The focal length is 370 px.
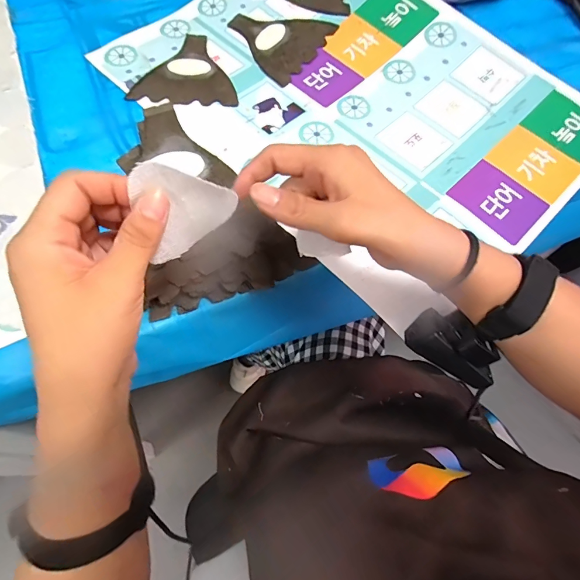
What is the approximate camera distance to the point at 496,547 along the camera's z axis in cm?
19.9

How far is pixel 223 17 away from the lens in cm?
50.8

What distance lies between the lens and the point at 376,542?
0.223 m

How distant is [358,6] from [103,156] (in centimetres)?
38.7

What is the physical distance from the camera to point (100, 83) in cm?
44.7

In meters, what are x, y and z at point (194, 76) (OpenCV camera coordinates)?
(-0.117, -0.263, 0.462)

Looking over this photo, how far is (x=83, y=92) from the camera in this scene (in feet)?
1.443

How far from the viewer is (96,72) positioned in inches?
17.95

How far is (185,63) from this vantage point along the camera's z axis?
0.468 metres

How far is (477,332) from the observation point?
0.872ft

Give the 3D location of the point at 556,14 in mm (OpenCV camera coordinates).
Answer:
(379, -393, 532)

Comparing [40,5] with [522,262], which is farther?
[40,5]

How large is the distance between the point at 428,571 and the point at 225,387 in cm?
93.8

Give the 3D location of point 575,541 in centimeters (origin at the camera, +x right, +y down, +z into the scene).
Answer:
(15.1, 13.3, 19.8)

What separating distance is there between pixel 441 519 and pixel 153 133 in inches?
14.06

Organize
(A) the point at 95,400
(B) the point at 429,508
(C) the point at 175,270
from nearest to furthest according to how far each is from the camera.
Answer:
(A) the point at 95,400
(B) the point at 429,508
(C) the point at 175,270

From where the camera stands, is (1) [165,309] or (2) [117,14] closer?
(1) [165,309]

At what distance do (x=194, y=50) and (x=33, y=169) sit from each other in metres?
0.251

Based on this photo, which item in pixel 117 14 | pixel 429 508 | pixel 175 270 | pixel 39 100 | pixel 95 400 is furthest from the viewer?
pixel 117 14

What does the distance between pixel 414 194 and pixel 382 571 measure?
33.1cm

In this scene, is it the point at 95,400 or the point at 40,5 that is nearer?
the point at 95,400

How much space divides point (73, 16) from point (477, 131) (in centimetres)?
55.1

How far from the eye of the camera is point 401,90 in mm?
459
